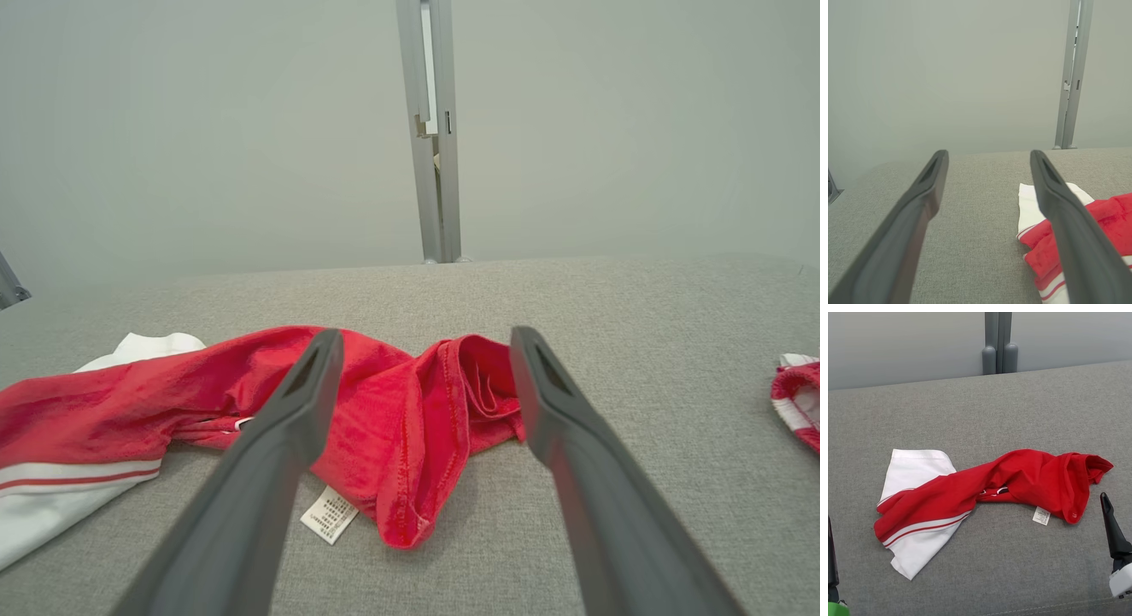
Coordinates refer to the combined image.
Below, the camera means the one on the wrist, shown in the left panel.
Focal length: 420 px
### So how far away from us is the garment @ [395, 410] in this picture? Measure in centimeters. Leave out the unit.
26.3

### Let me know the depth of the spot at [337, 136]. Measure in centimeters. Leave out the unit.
72.7

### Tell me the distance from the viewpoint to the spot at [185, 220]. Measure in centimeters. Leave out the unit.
84.4

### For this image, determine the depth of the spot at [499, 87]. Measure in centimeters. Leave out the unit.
66.3

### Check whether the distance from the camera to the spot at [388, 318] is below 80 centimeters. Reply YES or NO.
YES

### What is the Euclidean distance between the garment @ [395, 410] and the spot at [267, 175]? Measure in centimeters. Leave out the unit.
65.1

